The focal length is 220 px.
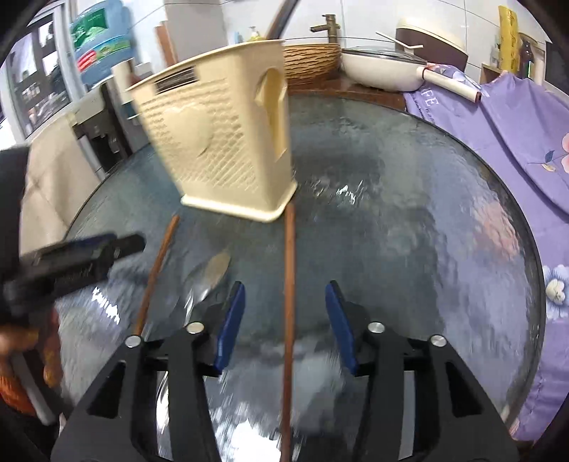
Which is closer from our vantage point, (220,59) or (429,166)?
(220,59)

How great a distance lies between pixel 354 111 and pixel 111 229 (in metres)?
0.492

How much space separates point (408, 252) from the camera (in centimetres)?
16.7

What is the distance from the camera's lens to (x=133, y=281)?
0.180 metres

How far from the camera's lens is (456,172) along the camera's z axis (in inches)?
9.17

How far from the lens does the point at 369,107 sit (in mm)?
412

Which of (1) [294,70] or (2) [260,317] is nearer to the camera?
(2) [260,317]

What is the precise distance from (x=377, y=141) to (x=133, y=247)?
342mm

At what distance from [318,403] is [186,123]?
22.3 cm

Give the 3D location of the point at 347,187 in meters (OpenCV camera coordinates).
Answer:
(0.069, -0.045, 0.230)

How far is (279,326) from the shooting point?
0.466 ft

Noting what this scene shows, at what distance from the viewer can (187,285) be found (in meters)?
0.172

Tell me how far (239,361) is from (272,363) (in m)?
0.023

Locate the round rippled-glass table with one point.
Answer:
(427,213)

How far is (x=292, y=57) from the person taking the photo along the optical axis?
1.650ft

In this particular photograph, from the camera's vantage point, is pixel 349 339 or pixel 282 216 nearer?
pixel 349 339

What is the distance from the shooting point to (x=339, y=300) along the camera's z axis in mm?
96

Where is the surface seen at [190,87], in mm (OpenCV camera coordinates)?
(-67, -101, 121)
